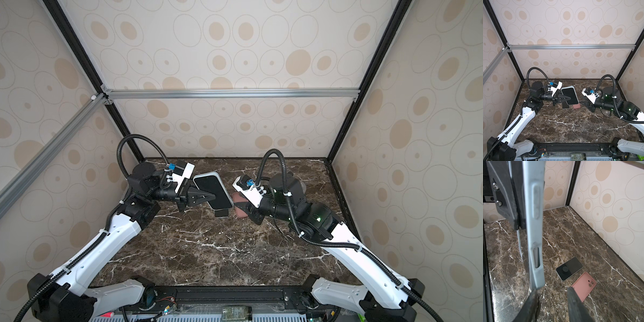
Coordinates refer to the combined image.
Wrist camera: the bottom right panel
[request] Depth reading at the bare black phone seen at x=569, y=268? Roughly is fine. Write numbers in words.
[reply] Four hundred eighty-one millimetres
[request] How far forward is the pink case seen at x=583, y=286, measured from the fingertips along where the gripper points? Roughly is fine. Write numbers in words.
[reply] Two hundred thirty-five millimetres
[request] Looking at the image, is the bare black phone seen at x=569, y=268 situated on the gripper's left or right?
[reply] Right
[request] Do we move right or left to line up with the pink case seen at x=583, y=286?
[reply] Right
